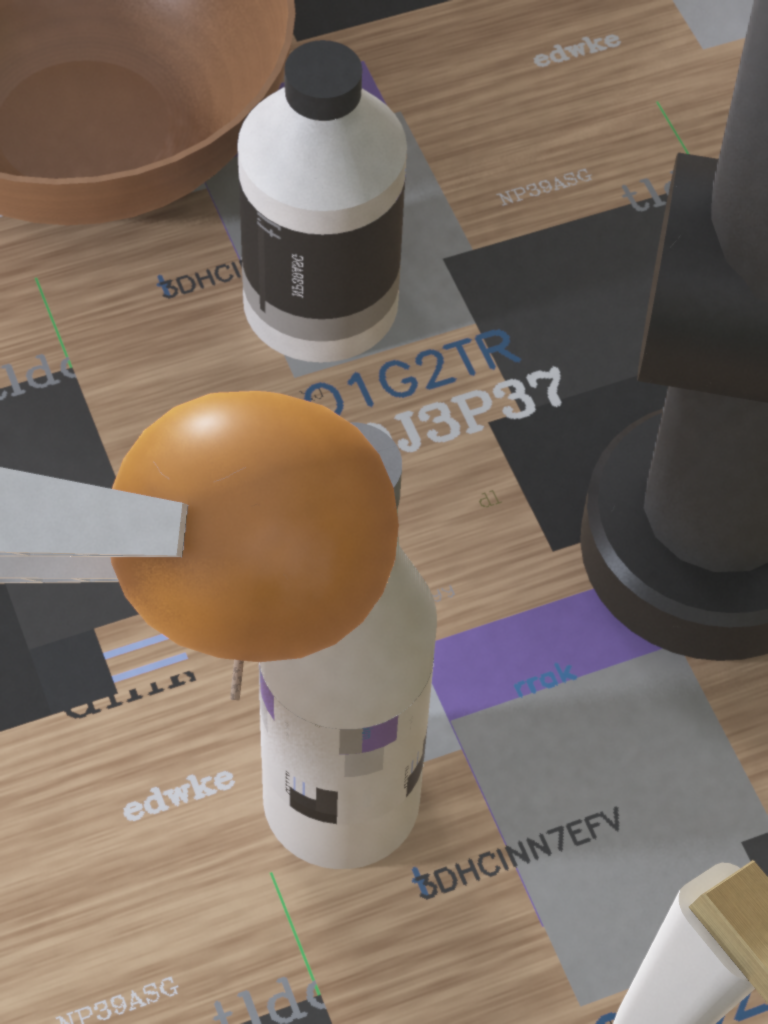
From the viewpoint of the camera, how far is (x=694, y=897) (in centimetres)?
50.1

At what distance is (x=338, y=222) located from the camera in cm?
93.6

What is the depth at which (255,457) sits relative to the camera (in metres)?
0.572

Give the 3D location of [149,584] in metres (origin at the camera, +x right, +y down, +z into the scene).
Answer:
(-0.058, 0.018, 0.581)

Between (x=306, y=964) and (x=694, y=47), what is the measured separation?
49.3 centimetres

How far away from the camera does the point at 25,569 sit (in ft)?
2.148

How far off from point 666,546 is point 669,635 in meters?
0.035

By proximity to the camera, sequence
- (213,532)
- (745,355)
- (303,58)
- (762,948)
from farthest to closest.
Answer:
(303,58) → (745,355) → (213,532) → (762,948)

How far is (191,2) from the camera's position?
1.089 m

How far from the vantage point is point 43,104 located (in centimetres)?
108.2

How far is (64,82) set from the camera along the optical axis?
3.576 feet

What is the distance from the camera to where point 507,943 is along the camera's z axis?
2.869 ft

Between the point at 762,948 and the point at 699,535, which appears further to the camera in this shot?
the point at 699,535

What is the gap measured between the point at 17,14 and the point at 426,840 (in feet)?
1.469

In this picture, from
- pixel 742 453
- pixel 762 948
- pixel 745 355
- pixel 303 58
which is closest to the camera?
pixel 762 948

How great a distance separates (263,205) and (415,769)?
0.240 m

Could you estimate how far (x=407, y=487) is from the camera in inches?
38.62

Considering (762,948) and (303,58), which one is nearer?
(762,948)

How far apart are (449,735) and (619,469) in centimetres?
12.8

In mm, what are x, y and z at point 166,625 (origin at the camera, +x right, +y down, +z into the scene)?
(-54, 28, 587)

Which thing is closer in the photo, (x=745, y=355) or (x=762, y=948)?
(x=762, y=948)

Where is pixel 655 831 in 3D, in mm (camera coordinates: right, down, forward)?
(103, 122, 900)

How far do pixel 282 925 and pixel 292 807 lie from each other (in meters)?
0.050
